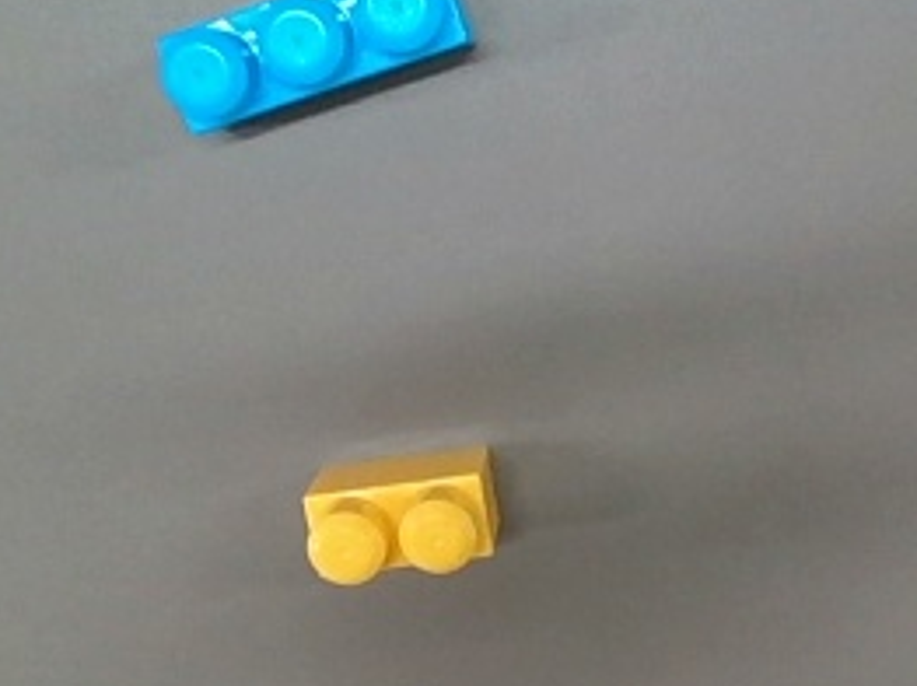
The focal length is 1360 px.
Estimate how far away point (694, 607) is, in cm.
52.3
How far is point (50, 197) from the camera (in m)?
0.473
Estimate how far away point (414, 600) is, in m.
0.521
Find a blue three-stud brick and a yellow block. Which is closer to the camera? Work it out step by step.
Blue three-stud brick: pixel (379, 19), depth ~ 41.2 cm
Yellow block: pixel (400, 509), depth ~ 47.1 cm
Comparison: 41.2 < 47.1
Closer: blue three-stud brick
